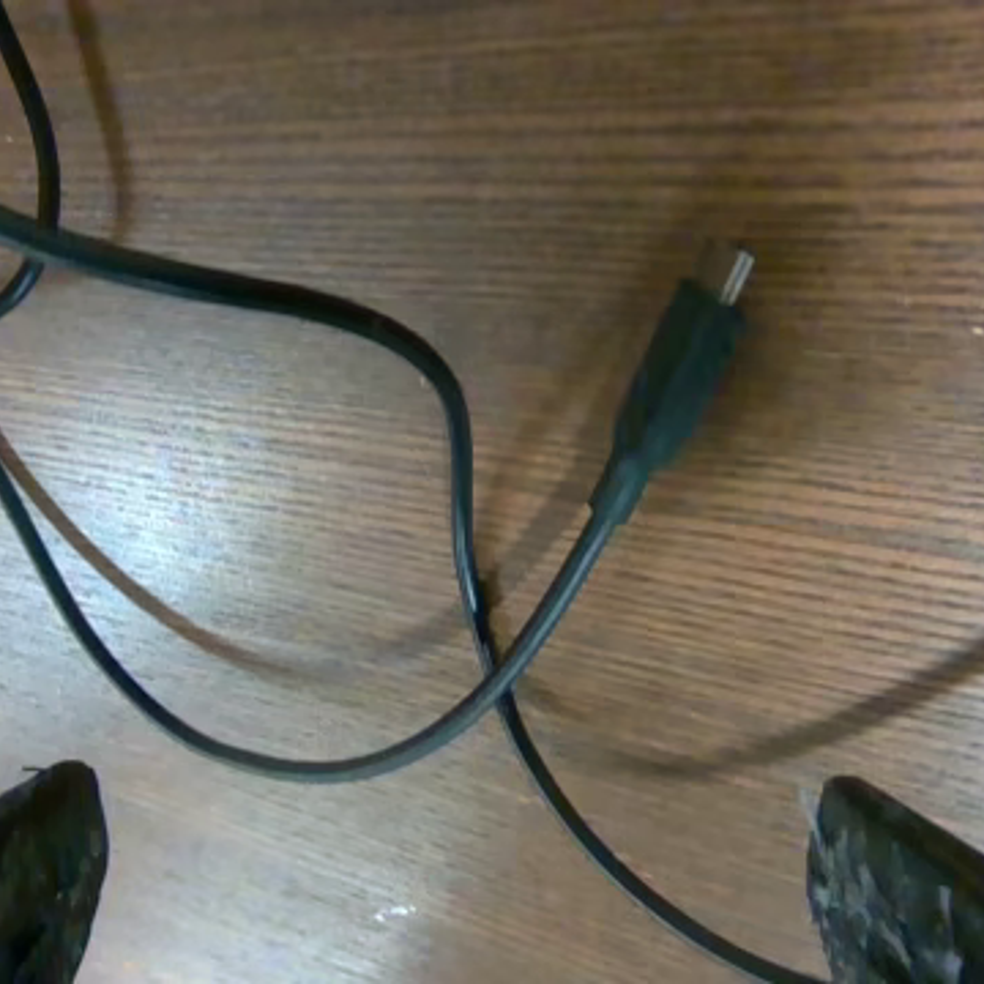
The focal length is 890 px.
Prompt: Depth estimate for the plug at (687, 356), please. Measure in millimeters.
Response: Roughly 119 millimetres

Prompt: How much jaw opening does the plug at (687, 356) require (millimeters)?
Response: Roughly 10 millimetres

Prompt: What's the real length of the plug at (687, 356), longest dimension (millimeters)?
Response: Roughly 42 millimetres

